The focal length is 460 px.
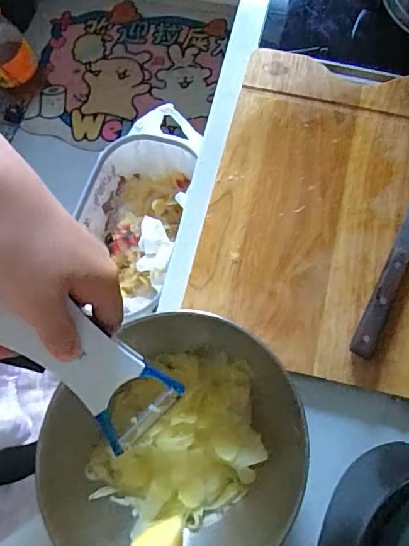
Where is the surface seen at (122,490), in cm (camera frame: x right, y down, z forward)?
(-7.0, 19.6, 47.0)

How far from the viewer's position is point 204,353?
19.28 inches

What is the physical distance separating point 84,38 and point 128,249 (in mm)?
1222

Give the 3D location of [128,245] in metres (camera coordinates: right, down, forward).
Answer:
(-0.106, -0.044, 0.703)

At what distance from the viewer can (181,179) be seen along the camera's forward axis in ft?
2.401

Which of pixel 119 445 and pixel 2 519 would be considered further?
pixel 2 519

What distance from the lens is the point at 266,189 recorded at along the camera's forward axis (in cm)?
52.4

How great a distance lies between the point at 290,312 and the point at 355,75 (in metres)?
0.311

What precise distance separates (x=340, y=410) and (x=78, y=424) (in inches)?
10.78

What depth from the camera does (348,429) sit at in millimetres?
480

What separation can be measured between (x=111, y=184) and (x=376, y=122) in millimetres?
389

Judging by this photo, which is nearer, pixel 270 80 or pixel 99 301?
pixel 99 301

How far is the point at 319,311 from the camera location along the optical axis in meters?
0.484

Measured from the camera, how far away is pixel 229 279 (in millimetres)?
507

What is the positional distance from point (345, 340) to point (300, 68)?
34.1cm

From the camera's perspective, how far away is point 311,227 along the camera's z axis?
0.509 m

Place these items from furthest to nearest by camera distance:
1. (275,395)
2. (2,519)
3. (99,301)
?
(2,519), (275,395), (99,301)

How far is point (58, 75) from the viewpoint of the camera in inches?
61.57

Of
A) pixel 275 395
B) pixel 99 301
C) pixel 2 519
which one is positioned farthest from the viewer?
pixel 2 519

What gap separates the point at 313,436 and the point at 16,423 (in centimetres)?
28.0

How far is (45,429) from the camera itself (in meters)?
0.523

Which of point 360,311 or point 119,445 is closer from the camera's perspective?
point 119,445

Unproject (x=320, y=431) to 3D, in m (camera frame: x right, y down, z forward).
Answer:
(0.121, 0.157, 0.478)
